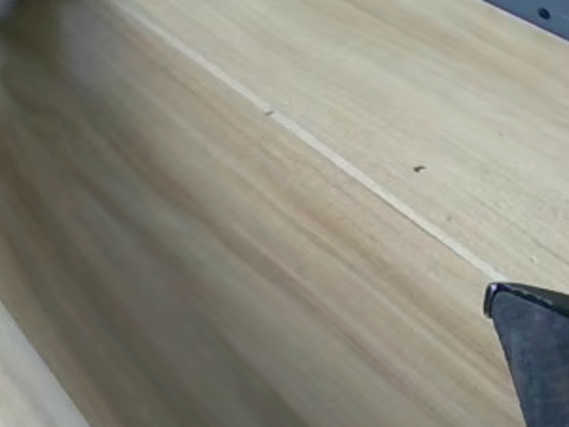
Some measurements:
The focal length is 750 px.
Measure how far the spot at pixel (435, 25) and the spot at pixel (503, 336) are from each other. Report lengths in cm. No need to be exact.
26 centimeters.
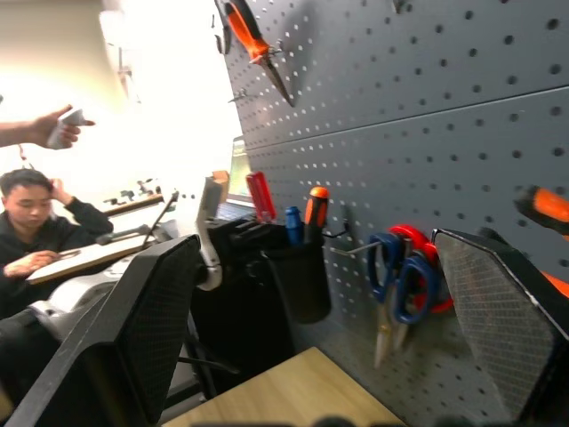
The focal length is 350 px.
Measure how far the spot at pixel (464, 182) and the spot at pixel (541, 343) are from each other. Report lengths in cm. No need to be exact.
24 centimeters.
